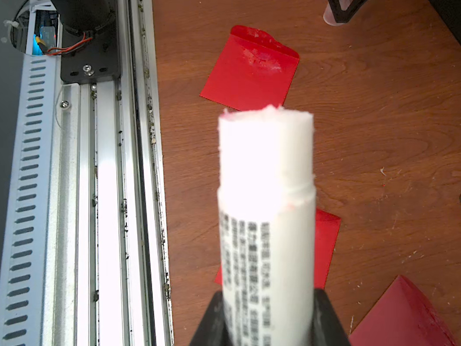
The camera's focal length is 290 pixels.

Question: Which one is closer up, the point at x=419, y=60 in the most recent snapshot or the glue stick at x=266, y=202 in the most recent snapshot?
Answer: glue stick at x=266, y=202 in the most recent snapshot

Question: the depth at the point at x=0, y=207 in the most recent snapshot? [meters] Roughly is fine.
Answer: 0.35

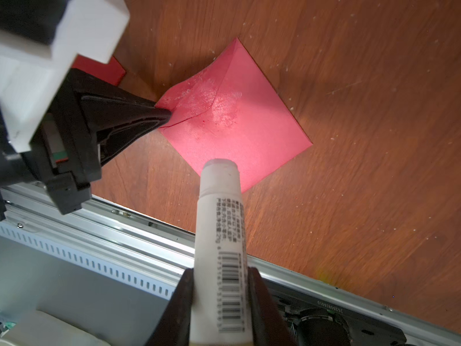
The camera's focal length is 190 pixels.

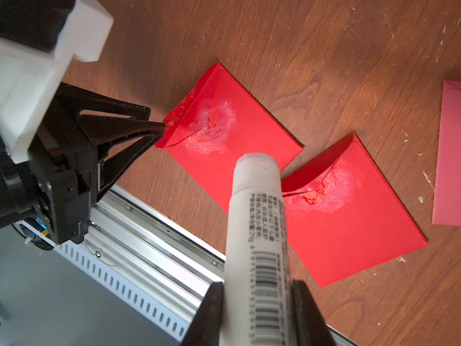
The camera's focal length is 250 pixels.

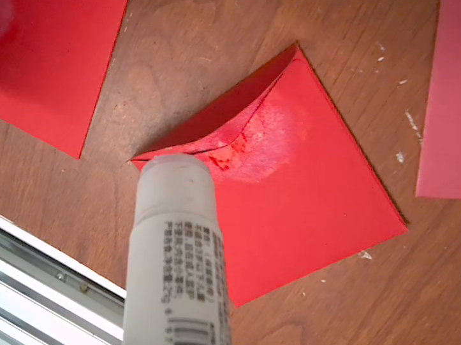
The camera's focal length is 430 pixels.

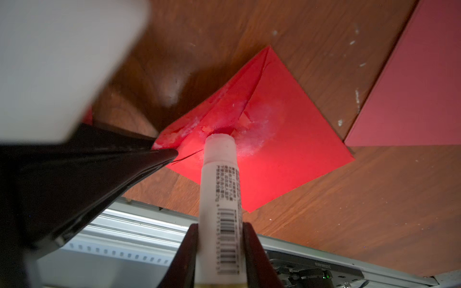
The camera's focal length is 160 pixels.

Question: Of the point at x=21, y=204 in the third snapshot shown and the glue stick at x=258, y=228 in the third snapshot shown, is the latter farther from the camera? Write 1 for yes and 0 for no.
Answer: 0

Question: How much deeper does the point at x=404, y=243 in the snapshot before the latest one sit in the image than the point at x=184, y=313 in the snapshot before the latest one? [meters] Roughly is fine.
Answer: 0.15

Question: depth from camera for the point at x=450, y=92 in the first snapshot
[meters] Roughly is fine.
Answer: 0.38

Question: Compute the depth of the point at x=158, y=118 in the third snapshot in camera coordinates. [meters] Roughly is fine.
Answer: 0.28

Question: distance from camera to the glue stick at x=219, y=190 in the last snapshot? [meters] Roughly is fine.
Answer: 0.08

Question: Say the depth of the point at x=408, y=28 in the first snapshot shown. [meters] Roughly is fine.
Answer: 0.42

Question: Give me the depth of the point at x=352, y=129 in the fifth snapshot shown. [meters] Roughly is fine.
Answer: 0.11

